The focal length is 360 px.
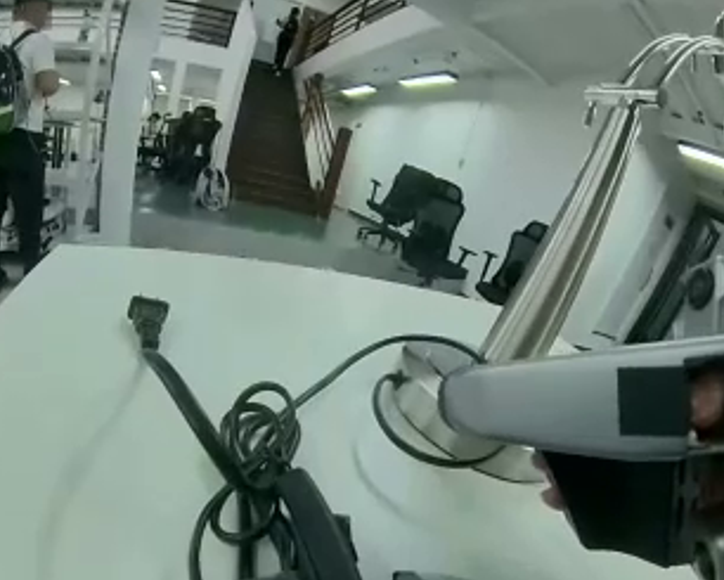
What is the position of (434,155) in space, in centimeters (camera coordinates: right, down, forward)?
(89.5, -172.5, 463.1)

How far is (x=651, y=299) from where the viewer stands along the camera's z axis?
14.472ft

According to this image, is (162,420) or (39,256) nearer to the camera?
(162,420)

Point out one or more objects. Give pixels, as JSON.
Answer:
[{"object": "cord switch", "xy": [327, 557]}]

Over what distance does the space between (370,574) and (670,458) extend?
0.372 ft

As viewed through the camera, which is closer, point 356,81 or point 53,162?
point 53,162

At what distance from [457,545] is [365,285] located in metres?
0.387

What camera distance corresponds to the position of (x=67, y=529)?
8.5cm

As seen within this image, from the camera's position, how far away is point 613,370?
9.0 cm

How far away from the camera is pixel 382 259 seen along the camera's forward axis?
3.939m

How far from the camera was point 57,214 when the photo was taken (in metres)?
2.060

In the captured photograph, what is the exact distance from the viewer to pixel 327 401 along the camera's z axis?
8.43 inches

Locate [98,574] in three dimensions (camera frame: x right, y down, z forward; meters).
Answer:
(-0.090, 0.087, 0.075)

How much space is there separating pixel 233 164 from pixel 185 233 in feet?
5.106

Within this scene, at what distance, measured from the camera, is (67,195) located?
214.2 centimetres

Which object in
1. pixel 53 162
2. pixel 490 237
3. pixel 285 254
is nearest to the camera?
pixel 53 162

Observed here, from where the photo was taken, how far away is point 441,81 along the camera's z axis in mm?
4656

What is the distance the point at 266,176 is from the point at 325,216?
2.996 feet
